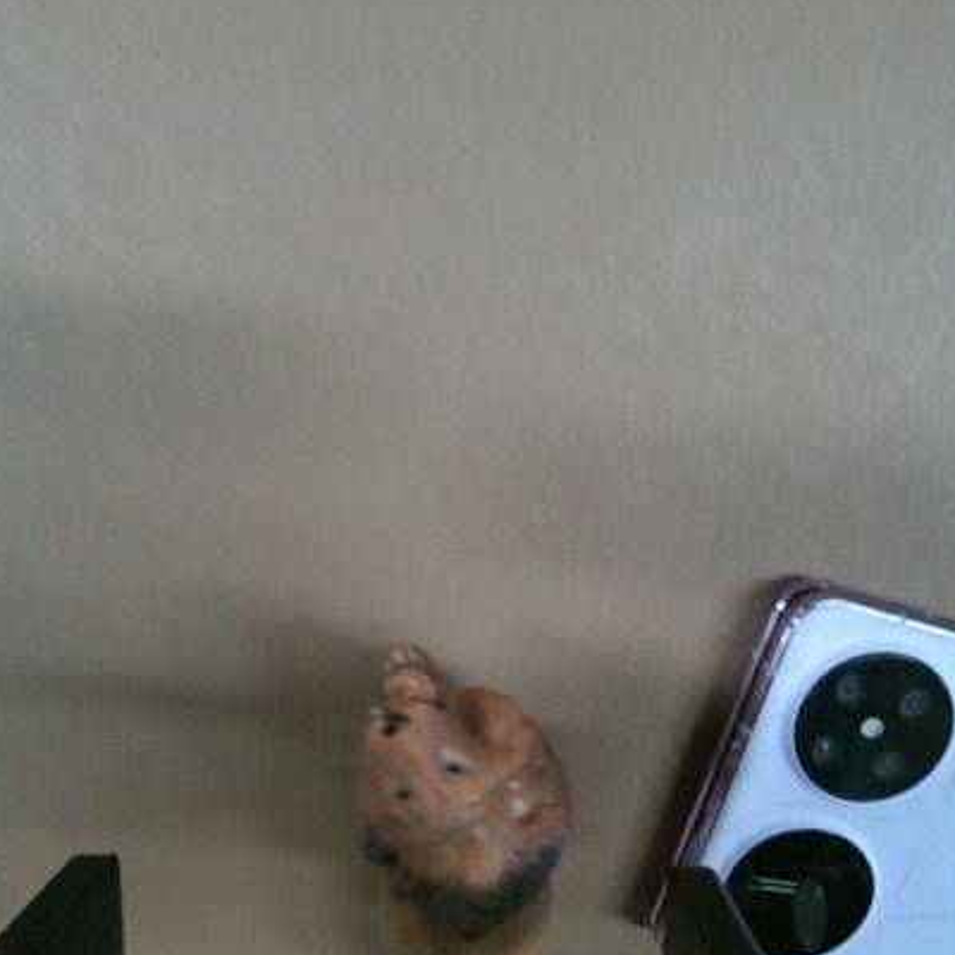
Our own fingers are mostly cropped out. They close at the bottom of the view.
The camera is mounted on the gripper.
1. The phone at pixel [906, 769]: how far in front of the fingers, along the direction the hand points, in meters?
It's 0.016 m.
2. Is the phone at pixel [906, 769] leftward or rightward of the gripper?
Confirmed: right.
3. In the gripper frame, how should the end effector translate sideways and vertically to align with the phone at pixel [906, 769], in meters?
Move the gripper 0.098 m to the right and 0.022 m up.
